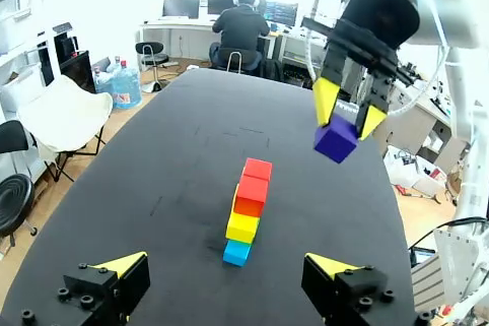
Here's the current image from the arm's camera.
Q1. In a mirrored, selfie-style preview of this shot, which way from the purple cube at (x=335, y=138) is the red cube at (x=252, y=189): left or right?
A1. Right.

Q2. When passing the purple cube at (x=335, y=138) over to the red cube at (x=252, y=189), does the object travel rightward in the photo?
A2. No.

